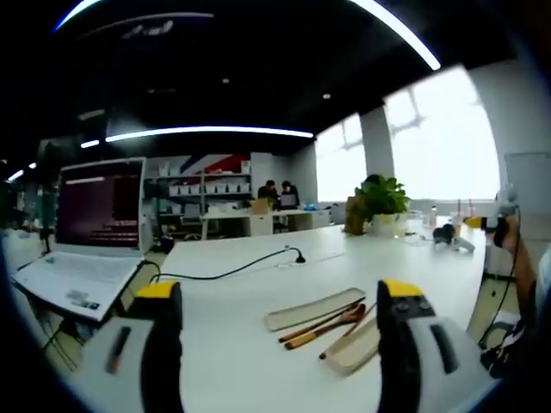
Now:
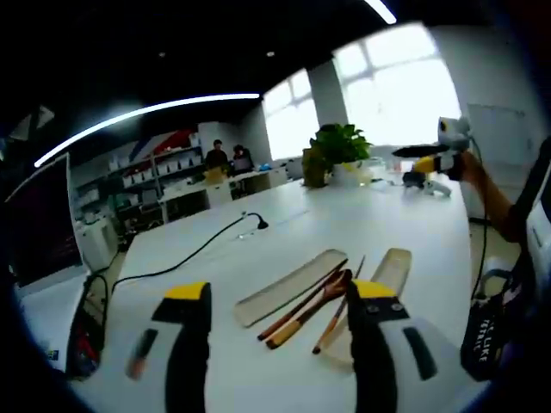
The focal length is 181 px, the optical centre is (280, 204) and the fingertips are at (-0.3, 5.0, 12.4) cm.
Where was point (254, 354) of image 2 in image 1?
[272, 352]
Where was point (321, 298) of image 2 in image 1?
[337, 321]
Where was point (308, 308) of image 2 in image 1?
[325, 326]
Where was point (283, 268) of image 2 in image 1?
[311, 295]
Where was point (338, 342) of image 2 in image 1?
[345, 350]
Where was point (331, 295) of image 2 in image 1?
[345, 320]
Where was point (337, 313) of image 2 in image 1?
[346, 333]
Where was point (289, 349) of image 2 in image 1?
[302, 352]
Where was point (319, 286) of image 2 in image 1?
[338, 313]
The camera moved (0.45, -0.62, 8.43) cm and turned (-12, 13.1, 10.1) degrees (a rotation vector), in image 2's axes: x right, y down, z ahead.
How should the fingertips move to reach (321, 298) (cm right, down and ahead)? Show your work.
In image 1: (337, 321)
Lens distortion: too large to triangulate
Estimated depth ≈ 24.8 cm
Right of the camera ≈ 6.3 cm
Down from the camera ≈ 14.4 cm
Offset = (right, down, depth) - fingertips = (6.3, 14.4, 24.8) - (-0.3, 5.0, 12.4) = (6.6, 9.4, 12.4) cm
Between the fingers? no
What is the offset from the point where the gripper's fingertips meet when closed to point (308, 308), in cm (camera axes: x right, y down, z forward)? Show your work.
In image 1: (325, 326)
Lens distortion: too large to triangulate
Estimated depth ≈ 23.3 cm
Right of the camera ≈ 4.1 cm
Down from the camera ≈ 15.3 cm
Offset = (right, down, depth) - fingertips = (4.1, 15.3, 23.3) - (-0.3, 5.0, 12.4) = (4.4, 10.3, 10.9) cm
Between the fingers? no
